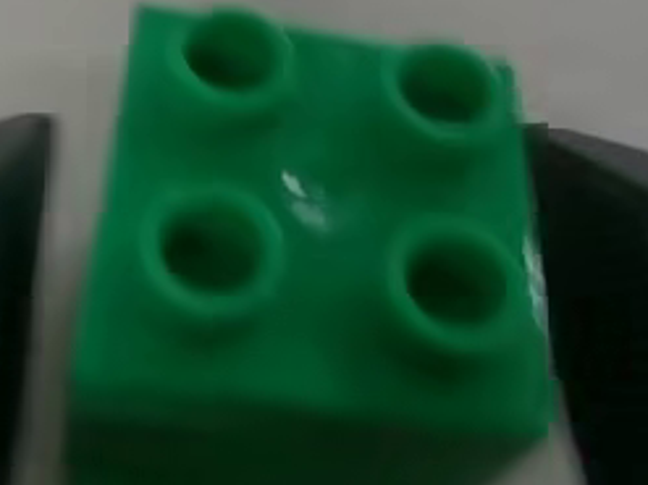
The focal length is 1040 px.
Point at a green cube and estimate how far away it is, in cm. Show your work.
Pixel: (313, 363)
Opposite edges: (93, 257), (545, 321)
Apparent size = √((545 - 93)² + (321 - 257)²) = 457 px
True size ≈ 3.4 cm
Distance = focal length · true size / apparent size = 1040 · 3.4 / 457 = 7.7 cm
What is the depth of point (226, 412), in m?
0.073
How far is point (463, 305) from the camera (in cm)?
7.7
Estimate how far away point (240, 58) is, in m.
0.090
